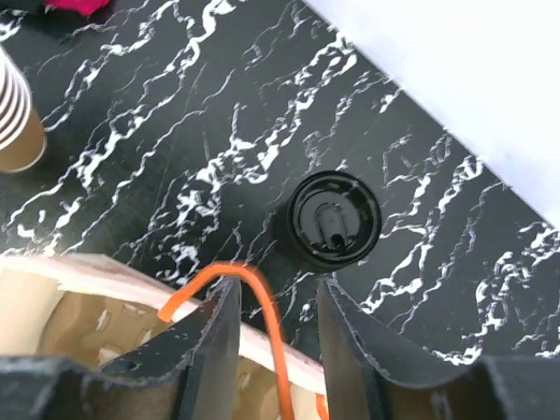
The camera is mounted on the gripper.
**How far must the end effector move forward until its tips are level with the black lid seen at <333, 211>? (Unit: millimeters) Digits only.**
194

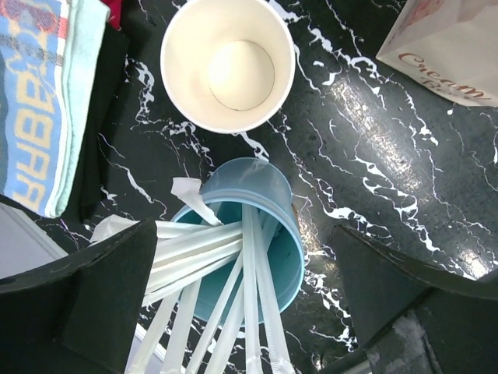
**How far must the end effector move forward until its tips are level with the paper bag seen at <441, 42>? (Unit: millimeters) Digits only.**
133

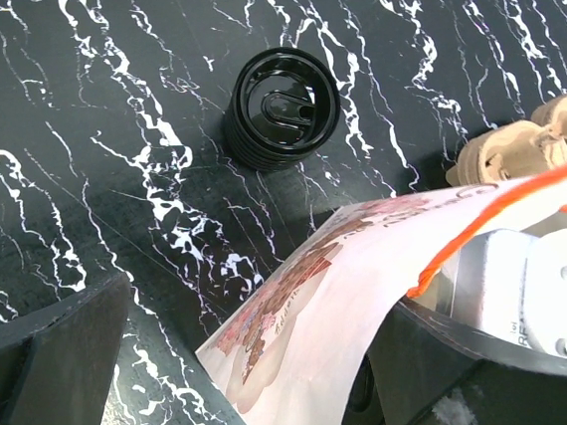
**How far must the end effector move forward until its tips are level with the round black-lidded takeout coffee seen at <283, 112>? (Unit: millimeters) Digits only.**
212

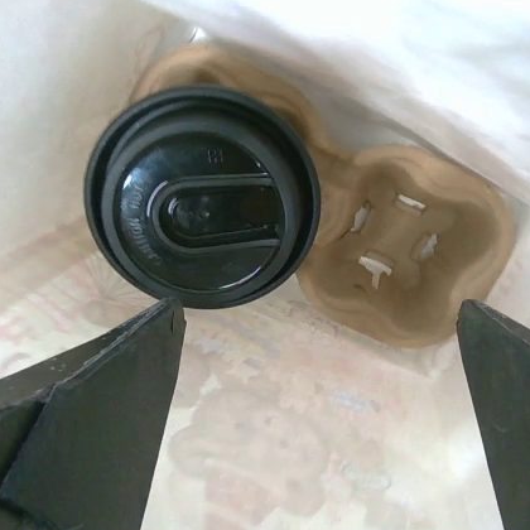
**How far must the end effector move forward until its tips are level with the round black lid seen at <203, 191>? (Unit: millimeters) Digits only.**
52

